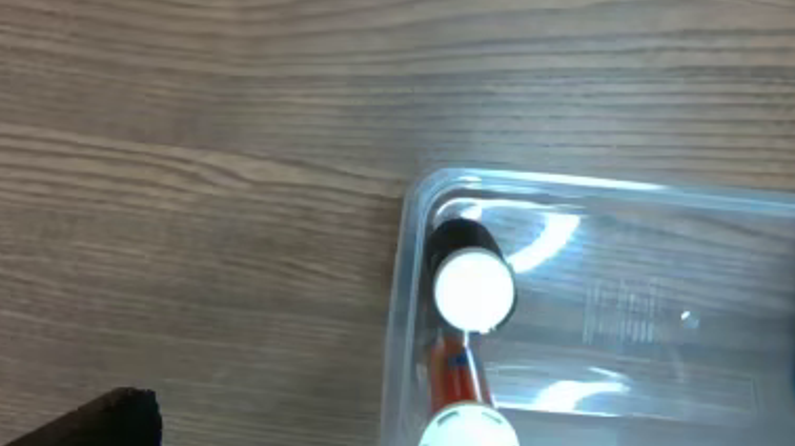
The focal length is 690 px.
[request] open gripper how much for the white cap near column 474, row 278 in inches?
[reply] Close to 1.1 inches.
[request] Between the white cap near column 474, row 278 and the container near column 688, row 287, which is further from where the shot was taken?
[reply] The container is further.
[request] Find the distance between the container near column 688, row 287 and the white cap near column 474, row 278. (Unit: inches)
[reply] It comes to 6.9 inches.
